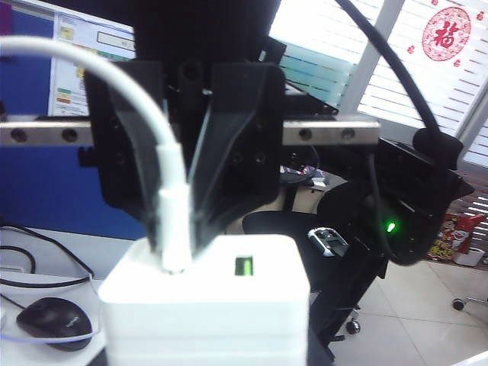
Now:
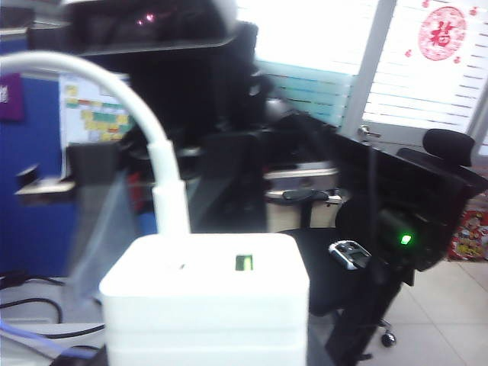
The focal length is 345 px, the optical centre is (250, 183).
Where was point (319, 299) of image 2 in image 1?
hidden
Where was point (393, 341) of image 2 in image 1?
[357, 329]
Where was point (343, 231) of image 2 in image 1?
[324, 218]
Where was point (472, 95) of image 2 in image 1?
[465, 101]
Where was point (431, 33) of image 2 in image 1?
[436, 32]
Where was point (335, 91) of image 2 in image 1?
[334, 78]
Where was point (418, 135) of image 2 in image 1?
[408, 133]
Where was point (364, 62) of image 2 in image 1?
[367, 53]
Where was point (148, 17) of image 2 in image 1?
moved
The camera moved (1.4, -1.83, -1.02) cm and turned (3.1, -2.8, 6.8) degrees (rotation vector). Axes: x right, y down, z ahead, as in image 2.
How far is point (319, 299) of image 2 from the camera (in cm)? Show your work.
In image 1: hidden, so can't triangulate
Estimated depth: about 132.6 cm
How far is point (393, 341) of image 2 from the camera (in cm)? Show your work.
In image 1: (357, 329)
Lens distortion: small
With the camera's turn undone = (357, 329) rotated by (-3.1, 2.8, -6.8) degrees = (397, 339)
Parallax in x = 397 - 393 = 4 px, too small to triangulate
Estimated depth: about 157.5 cm
